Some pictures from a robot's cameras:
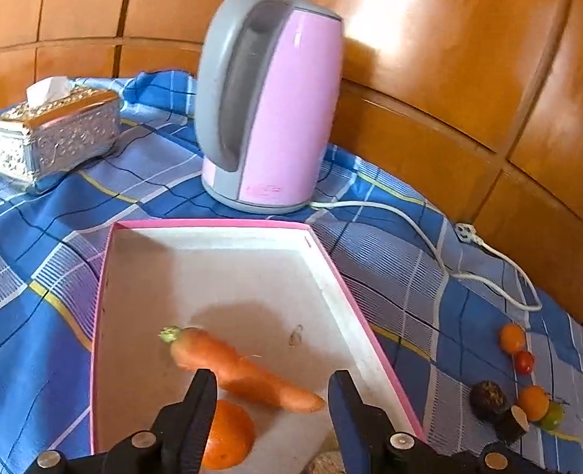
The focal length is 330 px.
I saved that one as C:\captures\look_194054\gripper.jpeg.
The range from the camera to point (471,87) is 16.1 inches.
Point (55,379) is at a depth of 5.9 inches.
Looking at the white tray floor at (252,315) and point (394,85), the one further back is point (394,85).
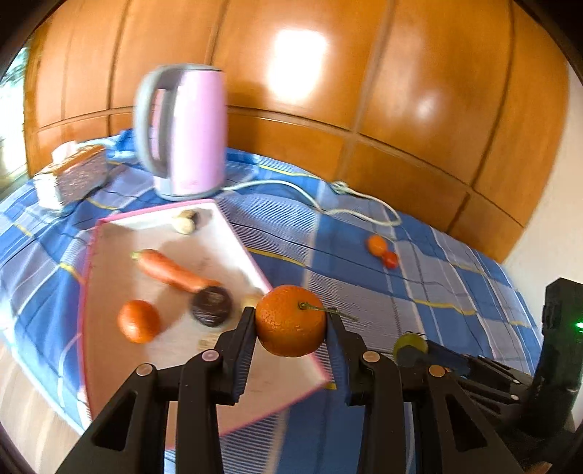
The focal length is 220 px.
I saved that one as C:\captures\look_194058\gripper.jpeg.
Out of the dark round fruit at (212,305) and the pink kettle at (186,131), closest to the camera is the dark round fruit.
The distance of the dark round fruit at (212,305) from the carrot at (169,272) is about 2.5 inches.
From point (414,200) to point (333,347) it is 22.6 inches.
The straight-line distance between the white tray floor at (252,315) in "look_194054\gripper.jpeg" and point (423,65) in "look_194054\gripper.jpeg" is 17.3 inches.
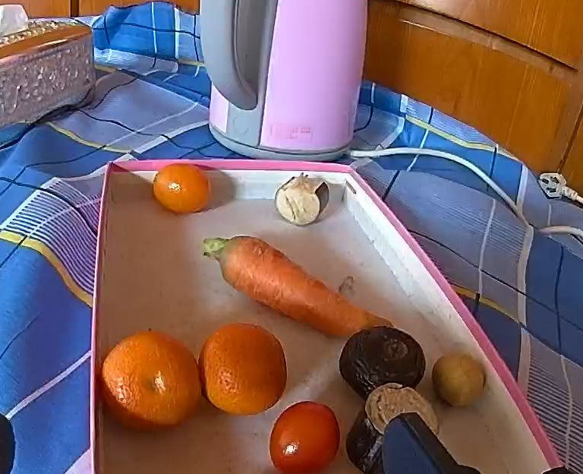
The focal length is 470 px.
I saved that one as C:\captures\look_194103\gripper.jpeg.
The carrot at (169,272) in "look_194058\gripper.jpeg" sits 8.2 inches from the camera.
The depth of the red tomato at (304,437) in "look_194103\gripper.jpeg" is 6.5 inches.
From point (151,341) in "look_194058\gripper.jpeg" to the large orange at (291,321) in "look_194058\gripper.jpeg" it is 6.0 inches.
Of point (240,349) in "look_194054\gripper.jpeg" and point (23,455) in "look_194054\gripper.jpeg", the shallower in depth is point (23,455) in "look_194054\gripper.jpeg".
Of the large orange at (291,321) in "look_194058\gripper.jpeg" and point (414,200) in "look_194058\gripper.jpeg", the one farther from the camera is point (414,200) in "look_194058\gripper.jpeg".
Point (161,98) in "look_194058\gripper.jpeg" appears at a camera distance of 9.4 inches.
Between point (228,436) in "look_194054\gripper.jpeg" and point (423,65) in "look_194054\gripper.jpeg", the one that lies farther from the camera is point (423,65) in "look_194054\gripper.jpeg".
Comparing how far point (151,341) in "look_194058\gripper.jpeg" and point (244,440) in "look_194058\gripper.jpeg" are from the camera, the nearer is point (244,440) in "look_194058\gripper.jpeg".
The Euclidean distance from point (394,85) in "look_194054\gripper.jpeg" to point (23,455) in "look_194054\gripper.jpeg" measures 23.2 inches.
